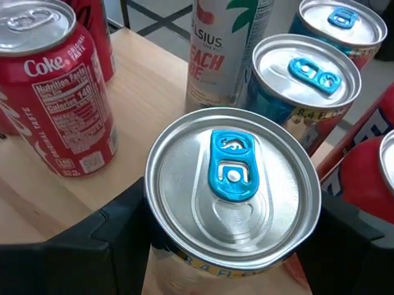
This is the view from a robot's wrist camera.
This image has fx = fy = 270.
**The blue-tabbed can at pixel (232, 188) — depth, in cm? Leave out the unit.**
7.4

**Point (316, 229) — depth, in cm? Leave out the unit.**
7.8

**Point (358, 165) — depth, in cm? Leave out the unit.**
12.1

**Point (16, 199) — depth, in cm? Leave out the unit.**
25.7

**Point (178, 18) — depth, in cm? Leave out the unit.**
193.5

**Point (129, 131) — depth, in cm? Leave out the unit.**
25.8

